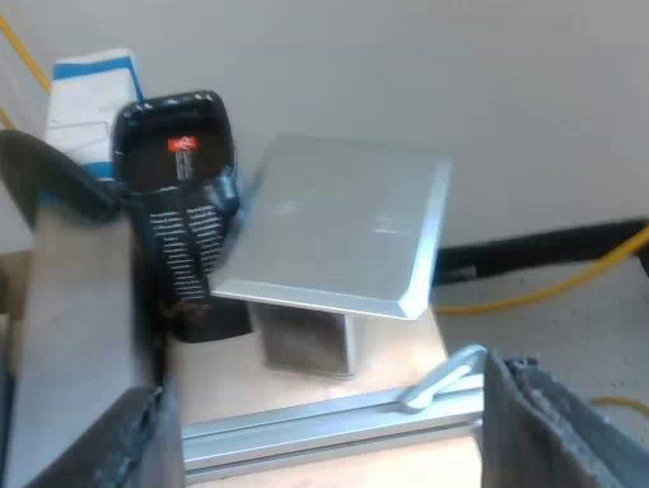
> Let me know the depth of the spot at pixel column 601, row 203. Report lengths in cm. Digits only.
142.9
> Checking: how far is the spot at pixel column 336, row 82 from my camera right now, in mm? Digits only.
1131
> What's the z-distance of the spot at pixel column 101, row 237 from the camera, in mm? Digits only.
621
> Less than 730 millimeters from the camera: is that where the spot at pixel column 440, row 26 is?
Nope.
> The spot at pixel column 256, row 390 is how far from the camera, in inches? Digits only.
23.4
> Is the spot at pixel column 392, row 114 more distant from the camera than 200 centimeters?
Nope.
